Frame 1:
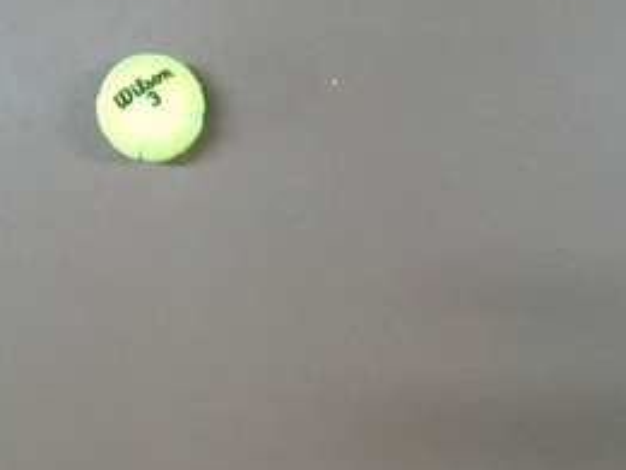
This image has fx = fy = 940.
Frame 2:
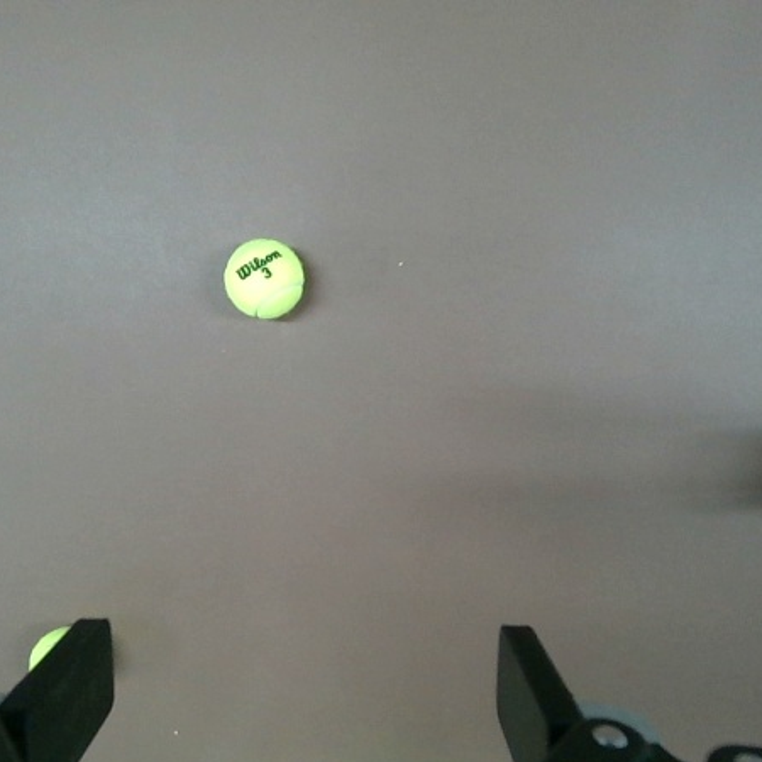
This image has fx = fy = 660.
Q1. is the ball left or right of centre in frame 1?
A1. Left.

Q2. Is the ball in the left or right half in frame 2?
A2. Left.

